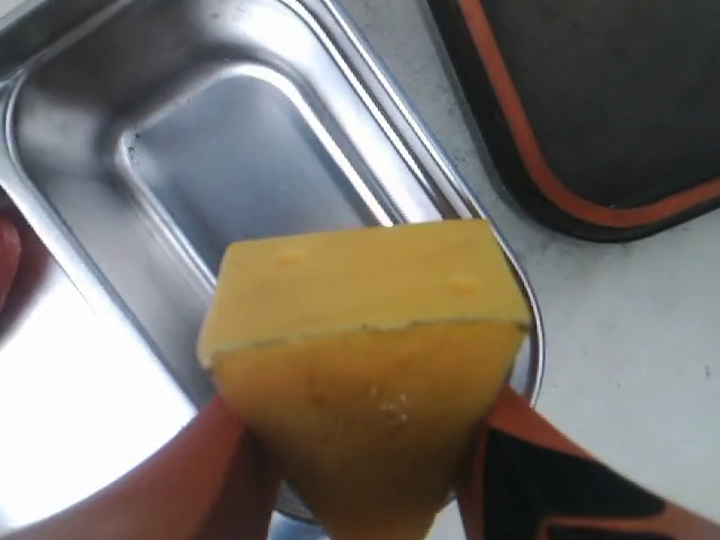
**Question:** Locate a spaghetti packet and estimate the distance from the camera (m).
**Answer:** I can't spot any spaghetti packet.

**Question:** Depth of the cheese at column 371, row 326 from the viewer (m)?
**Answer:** The camera is 0.078 m from the cheese at column 371, row 326.

